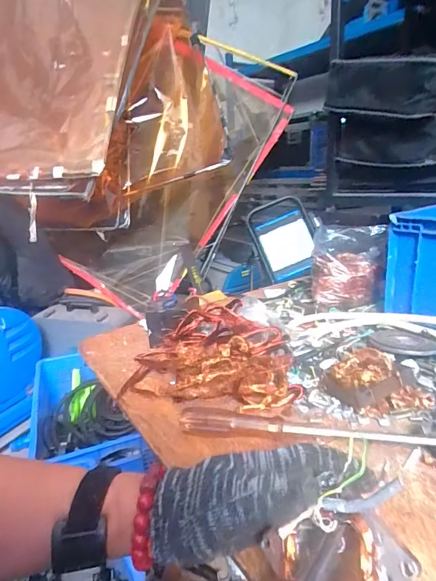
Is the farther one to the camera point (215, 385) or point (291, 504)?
point (215, 385)

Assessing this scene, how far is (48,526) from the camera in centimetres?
26.0

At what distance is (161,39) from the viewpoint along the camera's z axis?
1474 millimetres

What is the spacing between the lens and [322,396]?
1.545 feet

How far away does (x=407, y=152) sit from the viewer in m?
1.019

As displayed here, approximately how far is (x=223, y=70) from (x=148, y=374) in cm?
149.4

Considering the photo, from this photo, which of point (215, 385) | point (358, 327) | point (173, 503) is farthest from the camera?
point (358, 327)

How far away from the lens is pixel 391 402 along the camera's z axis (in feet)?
1.362

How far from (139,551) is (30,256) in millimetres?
1566

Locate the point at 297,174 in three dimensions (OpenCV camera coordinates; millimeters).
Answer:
(518, -759, 2494)

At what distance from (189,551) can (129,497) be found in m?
0.057

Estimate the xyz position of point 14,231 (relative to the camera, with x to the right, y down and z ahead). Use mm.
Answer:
(-798, -233, 1498)

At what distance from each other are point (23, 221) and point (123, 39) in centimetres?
77.5

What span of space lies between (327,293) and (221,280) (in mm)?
1471

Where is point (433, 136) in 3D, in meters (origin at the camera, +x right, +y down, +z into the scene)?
(0.533, -0.380, 0.945)

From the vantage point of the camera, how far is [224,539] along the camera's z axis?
247 mm

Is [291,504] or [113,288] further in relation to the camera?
[113,288]

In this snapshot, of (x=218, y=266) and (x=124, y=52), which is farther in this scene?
(x=218, y=266)

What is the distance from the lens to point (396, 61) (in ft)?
3.010

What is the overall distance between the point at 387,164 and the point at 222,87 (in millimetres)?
1388

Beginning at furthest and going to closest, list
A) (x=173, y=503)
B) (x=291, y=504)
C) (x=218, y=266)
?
(x=218, y=266), (x=173, y=503), (x=291, y=504)

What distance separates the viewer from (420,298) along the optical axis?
1.981ft

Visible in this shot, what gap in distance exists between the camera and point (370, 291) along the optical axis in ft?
2.304
